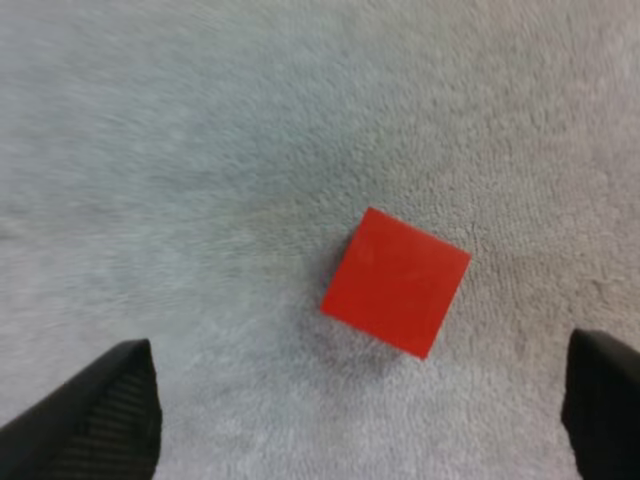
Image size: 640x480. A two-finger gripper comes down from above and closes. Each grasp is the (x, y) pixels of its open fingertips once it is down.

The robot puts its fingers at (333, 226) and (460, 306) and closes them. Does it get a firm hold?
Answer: Yes

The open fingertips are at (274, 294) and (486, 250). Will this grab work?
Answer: Yes

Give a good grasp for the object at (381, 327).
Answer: [[312, 252], [459, 323]]

